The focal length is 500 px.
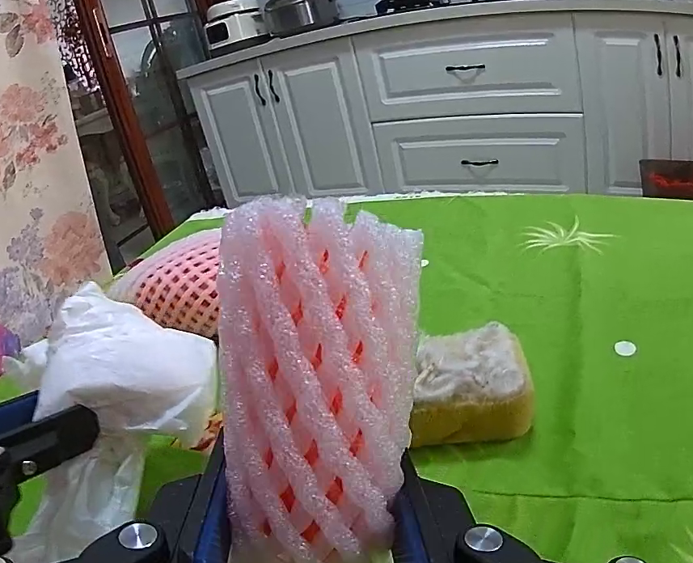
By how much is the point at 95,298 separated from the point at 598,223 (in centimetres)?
34.1

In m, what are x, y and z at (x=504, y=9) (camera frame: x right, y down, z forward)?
(0.495, -0.837, 1.313)

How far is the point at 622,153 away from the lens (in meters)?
1.390

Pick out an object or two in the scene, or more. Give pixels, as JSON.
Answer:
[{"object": "pink foam net sleeve", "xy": [317, 386]}]

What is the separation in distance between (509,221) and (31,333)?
66.3 centimetres

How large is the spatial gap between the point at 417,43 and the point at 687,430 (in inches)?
61.82

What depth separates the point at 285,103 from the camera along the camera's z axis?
1.801 m

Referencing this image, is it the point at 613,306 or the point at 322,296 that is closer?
the point at 322,296

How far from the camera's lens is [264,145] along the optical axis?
1.933 meters

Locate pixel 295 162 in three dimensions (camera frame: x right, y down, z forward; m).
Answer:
(-0.196, -0.473, 1.929)

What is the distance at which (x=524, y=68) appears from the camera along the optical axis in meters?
1.398

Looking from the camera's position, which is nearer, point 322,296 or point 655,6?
point 322,296

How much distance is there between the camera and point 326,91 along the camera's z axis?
1712 millimetres

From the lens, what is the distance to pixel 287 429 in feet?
0.261

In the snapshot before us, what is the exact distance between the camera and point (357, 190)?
1.885 meters

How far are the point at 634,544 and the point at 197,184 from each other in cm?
237.0

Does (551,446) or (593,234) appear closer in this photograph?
(551,446)

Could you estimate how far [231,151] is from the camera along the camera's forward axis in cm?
201.6
